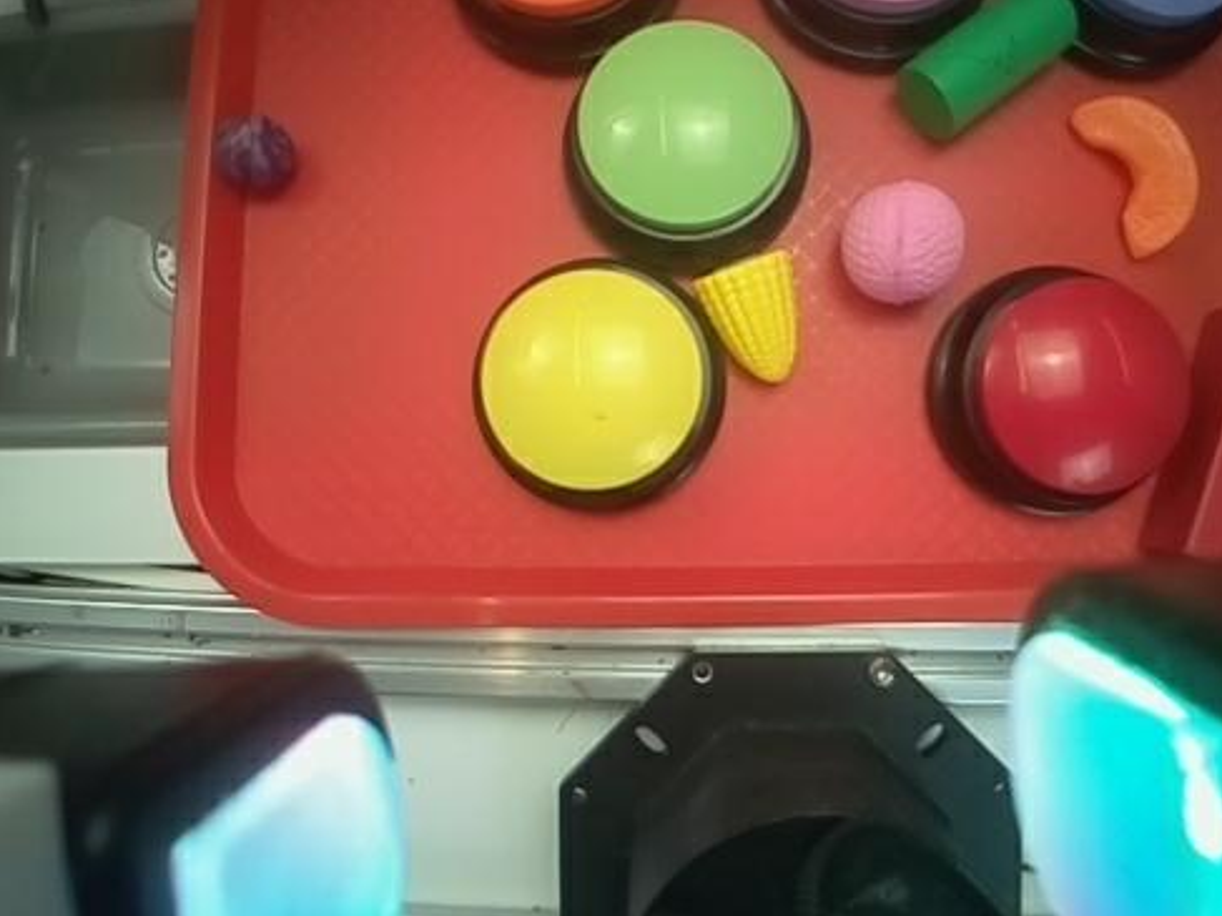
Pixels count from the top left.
To grasp the ball, the gripper must open about 2.7 cm.
